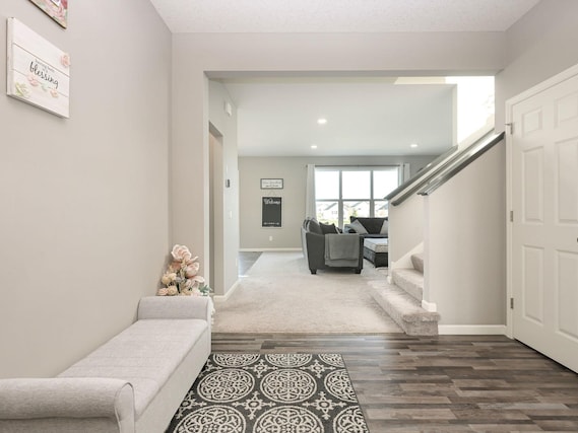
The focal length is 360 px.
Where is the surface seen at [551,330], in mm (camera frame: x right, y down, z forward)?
(1879, 816, 2581)

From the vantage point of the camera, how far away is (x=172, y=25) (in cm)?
298

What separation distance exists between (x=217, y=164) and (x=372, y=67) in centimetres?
223

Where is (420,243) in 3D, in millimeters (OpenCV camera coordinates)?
(1697, 356, 4678)

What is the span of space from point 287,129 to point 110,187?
5.15m

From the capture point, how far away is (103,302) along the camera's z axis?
2009 mm

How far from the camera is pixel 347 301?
431 cm

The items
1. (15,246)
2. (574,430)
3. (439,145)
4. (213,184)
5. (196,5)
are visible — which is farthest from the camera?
(439,145)

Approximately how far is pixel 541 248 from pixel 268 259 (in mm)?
6109

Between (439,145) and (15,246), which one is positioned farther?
(439,145)

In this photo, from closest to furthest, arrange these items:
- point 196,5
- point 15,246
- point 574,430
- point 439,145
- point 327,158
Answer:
point 15,246
point 574,430
point 196,5
point 439,145
point 327,158

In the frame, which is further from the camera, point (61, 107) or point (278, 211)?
point (278, 211)

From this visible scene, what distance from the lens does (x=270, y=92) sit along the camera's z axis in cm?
480

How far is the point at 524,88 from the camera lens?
2.85 metres

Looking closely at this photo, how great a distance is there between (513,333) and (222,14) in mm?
3493

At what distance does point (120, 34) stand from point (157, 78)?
0.59 m

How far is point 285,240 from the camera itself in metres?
10.1

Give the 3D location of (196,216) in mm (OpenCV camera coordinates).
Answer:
(-783, 0, 3082)

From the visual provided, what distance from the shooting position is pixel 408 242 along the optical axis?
464 cm

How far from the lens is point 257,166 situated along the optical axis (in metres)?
10.1

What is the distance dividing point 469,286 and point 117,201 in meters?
2.86

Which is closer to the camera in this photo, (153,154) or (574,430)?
(574,430)

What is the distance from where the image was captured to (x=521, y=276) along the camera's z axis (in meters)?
2.92
